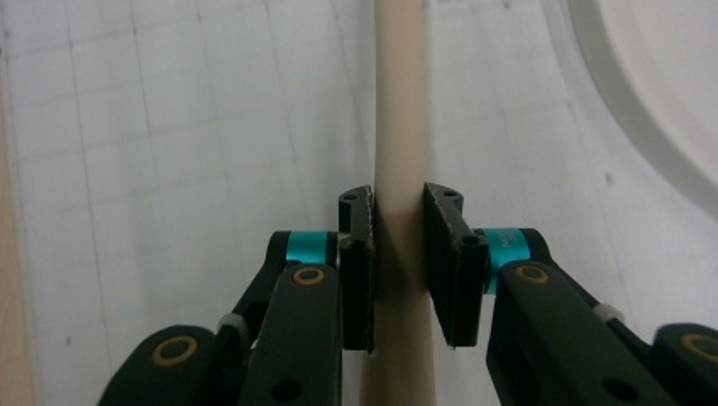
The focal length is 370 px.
**Give me the depth of point (600, 195). Give it in millimeters. Tell me briefly.**
The image puts point (600, 195) at a depth of 118 mm.

**Point (452, 217) is how far from the camera, in millimeters? Tell me briefly.**
Point (452, 217) sits 73 mm from the camera.

**Point (258, 288) or point (160, 246), farther from camera? Answer in a sentence.**
Of point (258, 288) and point (160, 246), the one with the larger depth is point (160, 246).

**Point (258, 288) from point (574, 41), distance, in millimeters? Answer in a sentence.**
In the real scene, point (258, 288) and point (574, 41) are separated by 130 mm, point to point.

**How far back from the lens is point (574, 41), in millimeters? Tell me briefly.**
Point (574, 41) has a depth from the camera of 124 mm.

**does point (646, 205) sit further than 55 mm away from the lens**
yep

**point (148, 65) further than 70 mm from cam**
yep

